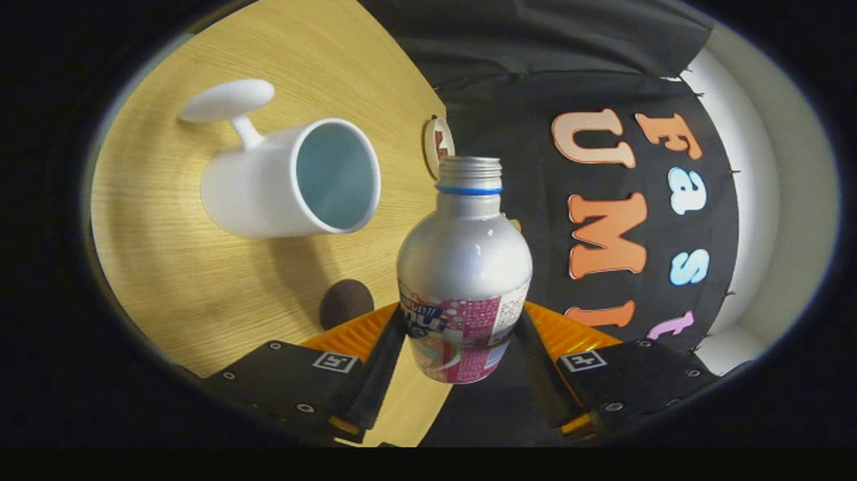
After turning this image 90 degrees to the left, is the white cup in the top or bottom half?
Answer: bottom
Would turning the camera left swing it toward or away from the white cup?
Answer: toward
